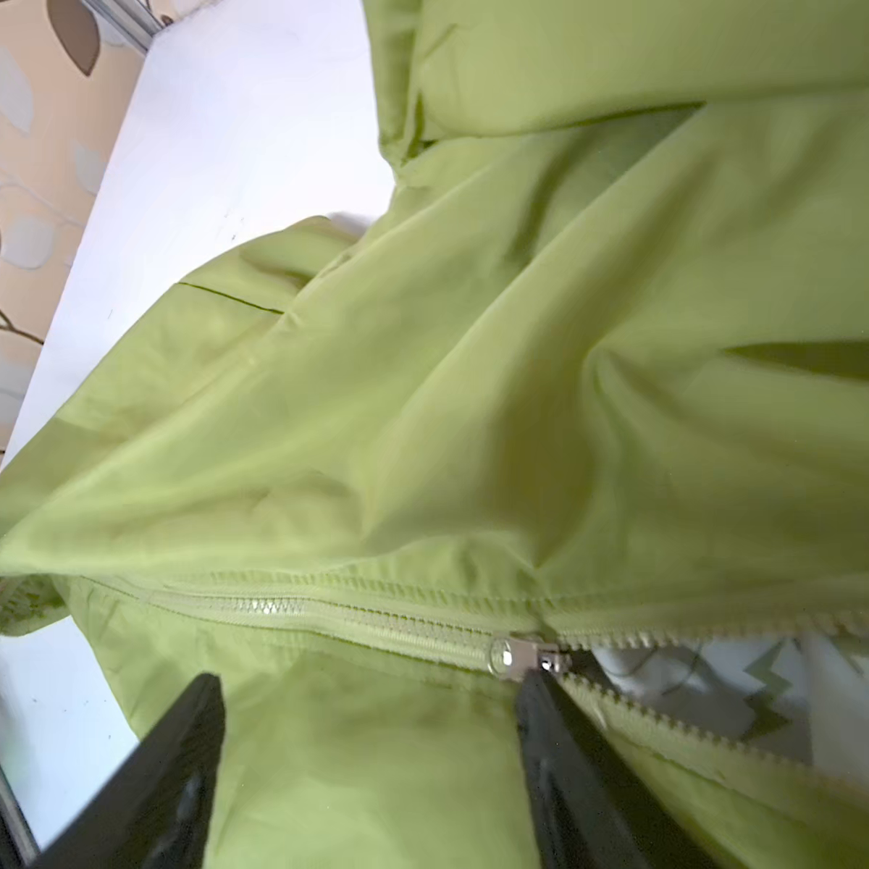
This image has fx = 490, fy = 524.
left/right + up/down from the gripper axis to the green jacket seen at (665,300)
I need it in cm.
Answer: right 7.9 cm, up 5.7 cm
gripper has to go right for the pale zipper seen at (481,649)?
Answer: yes
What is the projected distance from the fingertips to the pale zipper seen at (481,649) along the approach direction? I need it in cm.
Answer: 4.2 cm
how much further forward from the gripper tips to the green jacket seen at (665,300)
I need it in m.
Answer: 0.067 m
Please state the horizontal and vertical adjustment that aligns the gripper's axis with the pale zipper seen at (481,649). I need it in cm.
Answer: right 3.5 cm, down 3.7 cm
